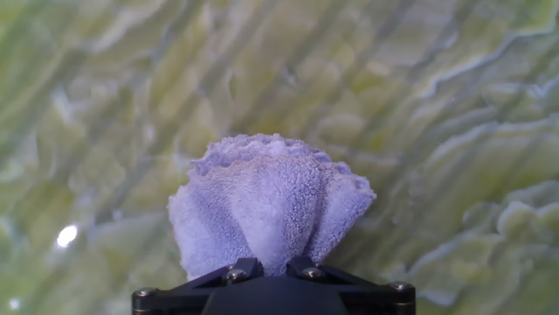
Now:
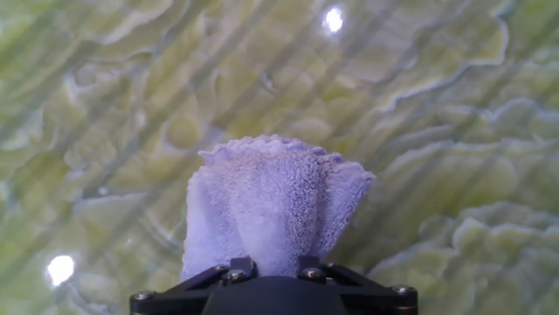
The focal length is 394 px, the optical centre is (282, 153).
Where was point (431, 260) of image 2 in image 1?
[475, 251]
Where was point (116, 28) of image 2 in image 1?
[106, 29]
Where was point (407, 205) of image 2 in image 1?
[449, 197]
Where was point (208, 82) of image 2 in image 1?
[221, 84]
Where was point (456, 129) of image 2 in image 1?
[501, 109]
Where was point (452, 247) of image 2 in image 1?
[496, 232]
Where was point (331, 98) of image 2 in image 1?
[362, 88]
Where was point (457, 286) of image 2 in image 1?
[501, 274]
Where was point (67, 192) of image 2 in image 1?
[79, 222]
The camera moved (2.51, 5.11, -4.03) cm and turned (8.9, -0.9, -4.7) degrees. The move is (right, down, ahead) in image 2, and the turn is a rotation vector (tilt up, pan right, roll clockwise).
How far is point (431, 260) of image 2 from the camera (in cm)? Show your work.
Same point in image 1: (475, 251)
Lens distortion: small
Corrected for the turn = (475, 251) rotated by (-8.9, 0.9, 4.7) degrees = (482, 337)
Shift in y = 337 - 260 = 77 px
Pixels from centre = 337 - 153 = 184 px
Depth = (focal length * move down - pixels from centre * move ahead) / shift = (394 * 5.11 - 184 * (-4.03)) / 77 = (2013.34 - (-741.52)) / 77 = 2754.86 / 77 = 35.8 cm
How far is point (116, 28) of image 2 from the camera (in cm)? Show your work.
Same point in image 1: (106, 29)
Lens distortion: small
Corrected for the turn = (106, 29) rotated by (-8.9, 0.9, 4.7) degrees = (128, 81)
Shift in y = 81 - 28 = 53 px
Pixels from centre = 81 - 153 = -72 px
Depth = (focal length * move down - pixels from centre * move ahead) / shift = (394 * 5.11 - (-72) * (-4.03)) / 53 = (2013.34 - 290.16) / 53 = 1723.18 / 53 = 32.5 cm
